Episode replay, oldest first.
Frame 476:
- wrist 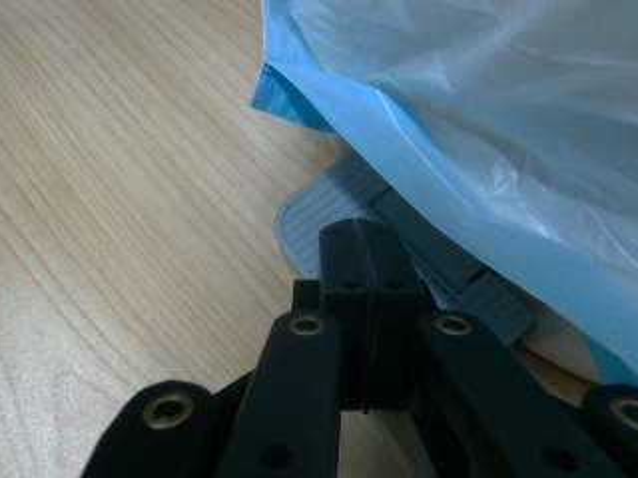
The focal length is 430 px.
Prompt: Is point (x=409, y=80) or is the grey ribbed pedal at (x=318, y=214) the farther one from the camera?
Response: The grey ribbed pedal at (x=318, y=214).

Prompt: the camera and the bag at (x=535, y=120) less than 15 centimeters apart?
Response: Yep.

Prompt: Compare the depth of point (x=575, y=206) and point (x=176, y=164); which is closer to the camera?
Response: Point (x=575, y=206).

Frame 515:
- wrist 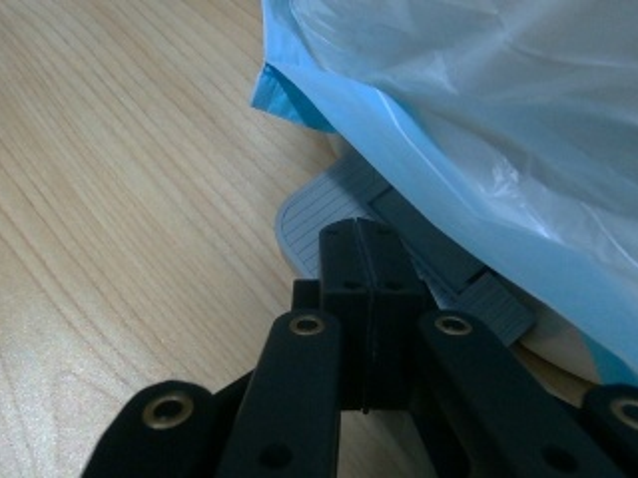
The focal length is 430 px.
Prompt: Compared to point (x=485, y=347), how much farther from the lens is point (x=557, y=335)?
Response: 3.0 centimeters.

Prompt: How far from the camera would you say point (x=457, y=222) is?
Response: 7.5 centimeters.

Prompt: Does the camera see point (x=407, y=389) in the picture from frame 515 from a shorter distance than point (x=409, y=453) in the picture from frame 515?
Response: Yep.

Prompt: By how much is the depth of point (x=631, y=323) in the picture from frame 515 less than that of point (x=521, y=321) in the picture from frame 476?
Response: 3.2 centimeters.

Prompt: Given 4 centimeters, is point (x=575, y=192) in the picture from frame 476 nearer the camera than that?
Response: Nope.

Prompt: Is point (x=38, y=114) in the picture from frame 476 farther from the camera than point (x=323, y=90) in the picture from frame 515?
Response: Yep.

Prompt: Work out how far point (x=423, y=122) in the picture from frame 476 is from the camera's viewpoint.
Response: 9.0 centimeters.

